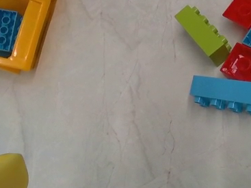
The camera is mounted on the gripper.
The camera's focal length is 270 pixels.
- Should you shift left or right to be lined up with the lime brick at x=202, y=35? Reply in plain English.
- To grasp the lime brick at x=202, y=35, the jaws have to slide right.
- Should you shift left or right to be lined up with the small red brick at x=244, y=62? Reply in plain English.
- To grasp the small red brick at x=244, y=62, the jaws have to slide right.
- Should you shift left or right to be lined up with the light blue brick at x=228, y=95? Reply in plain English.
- To grasp the light blue brick at x=228, y=95, the jaws have to slide right.
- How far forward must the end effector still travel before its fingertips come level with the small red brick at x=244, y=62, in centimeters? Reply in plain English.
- The fingertips would come level with the small red brick at x=244, y=62 after a forward move of 15.4 centimeters.
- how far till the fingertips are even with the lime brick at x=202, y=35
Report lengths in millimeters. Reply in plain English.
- Projected onto the approach axis, the distance from the fingertips to the lime brick at x=202, y=35 comes to 182 millimeters.
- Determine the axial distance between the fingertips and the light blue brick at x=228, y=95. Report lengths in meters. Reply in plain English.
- The forward offset of the light blue brick at x=228, y=95 from the gripper's fingertips along the tool axis is 0.130 meters.
